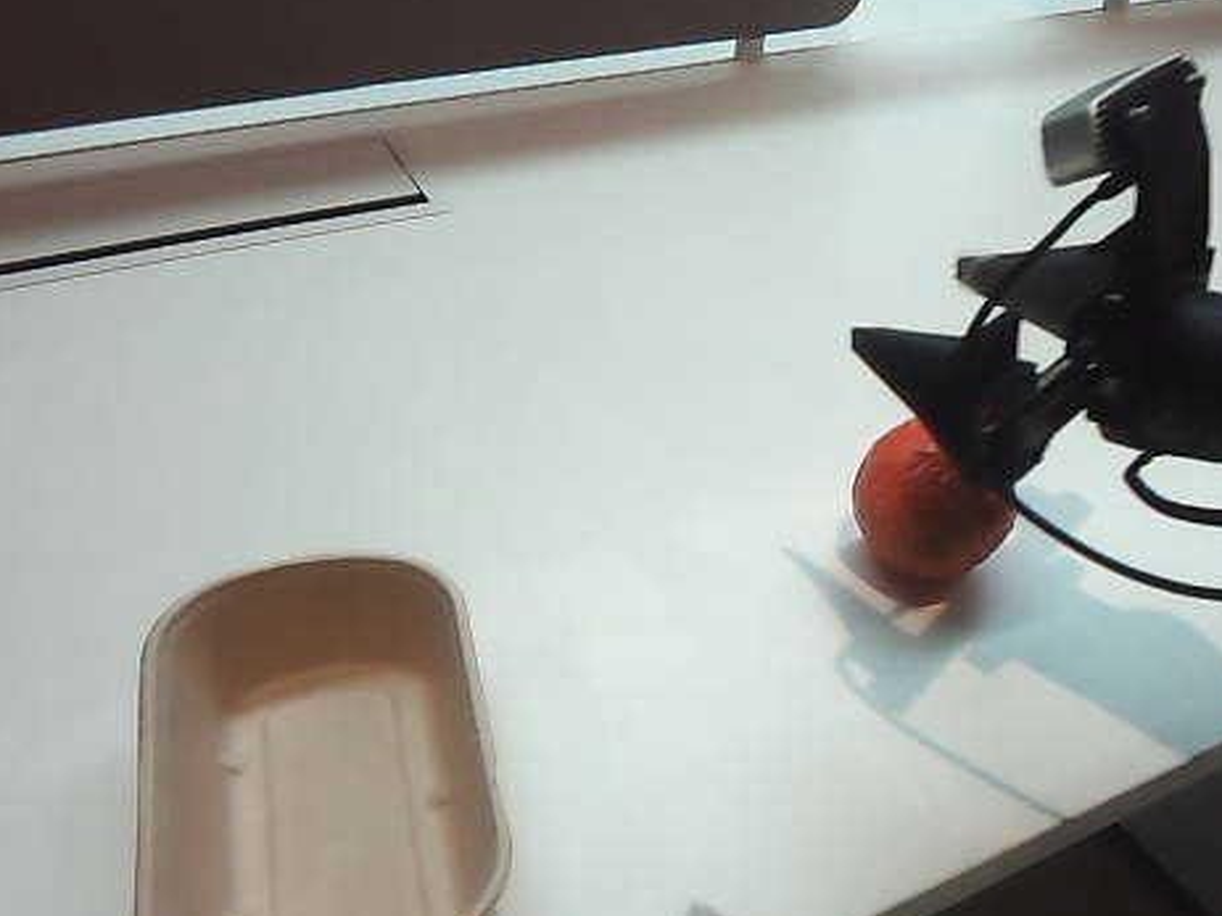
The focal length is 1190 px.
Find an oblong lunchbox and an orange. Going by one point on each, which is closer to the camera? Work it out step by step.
Oblong lunchbox: pixel (315, 798), depth ≈ 45.8 cm
Orange: pixel (930, 513), depth ≈ 52.7 cm
Depths: 45.8 < 52.7
Answer: oblong lunchbox
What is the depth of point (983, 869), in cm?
46.7
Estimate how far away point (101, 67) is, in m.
0.749
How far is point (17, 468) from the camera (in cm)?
57.4
